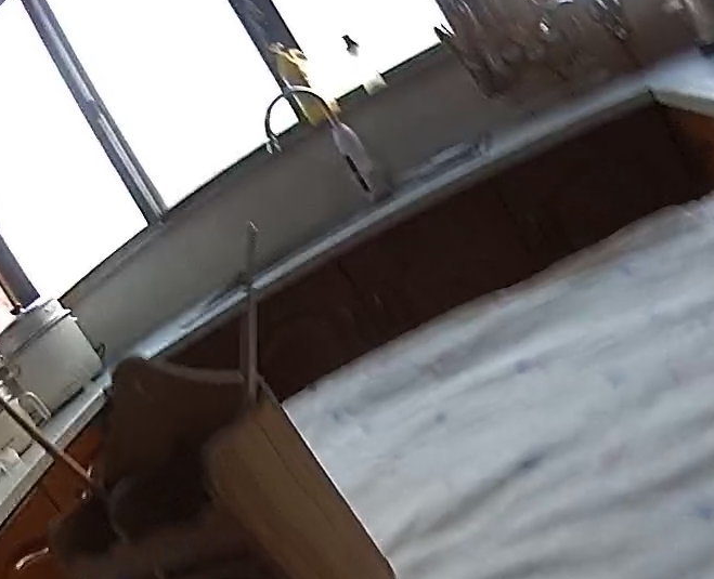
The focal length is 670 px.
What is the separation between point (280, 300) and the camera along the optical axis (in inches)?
56.50

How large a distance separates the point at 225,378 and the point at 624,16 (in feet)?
4.931

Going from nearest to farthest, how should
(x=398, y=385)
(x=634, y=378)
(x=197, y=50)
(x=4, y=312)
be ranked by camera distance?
(x=634, y=378), (x=398, y=385), (x=197, y=50), (x=4, y=312)

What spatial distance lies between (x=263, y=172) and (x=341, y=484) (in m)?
1.610

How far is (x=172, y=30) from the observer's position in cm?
204.6

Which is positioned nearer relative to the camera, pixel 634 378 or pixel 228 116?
pixel 634 378

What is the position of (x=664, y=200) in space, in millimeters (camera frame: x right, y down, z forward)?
(592, -194, 1212)

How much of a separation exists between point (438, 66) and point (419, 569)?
5.407 ft

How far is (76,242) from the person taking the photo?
234.4 cm

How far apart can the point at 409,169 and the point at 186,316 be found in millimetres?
730

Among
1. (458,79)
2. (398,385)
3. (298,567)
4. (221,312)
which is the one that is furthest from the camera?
(458,79)

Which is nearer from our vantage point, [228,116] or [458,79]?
[458,79]

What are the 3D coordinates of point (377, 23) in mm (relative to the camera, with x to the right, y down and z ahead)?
(34, -811, 1913)

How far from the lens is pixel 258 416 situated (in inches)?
11.94

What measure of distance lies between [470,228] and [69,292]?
5.251 feet

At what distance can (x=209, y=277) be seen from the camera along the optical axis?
213.8cm

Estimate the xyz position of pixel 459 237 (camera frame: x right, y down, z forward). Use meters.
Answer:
(0.203, -0.106, 1.326)

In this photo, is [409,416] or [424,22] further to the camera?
[424,22]

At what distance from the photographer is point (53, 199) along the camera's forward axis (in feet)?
7.557

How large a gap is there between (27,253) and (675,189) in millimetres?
2247

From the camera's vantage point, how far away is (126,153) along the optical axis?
86.20 inches

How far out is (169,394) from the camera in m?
0.334

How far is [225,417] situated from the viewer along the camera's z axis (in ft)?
1.055
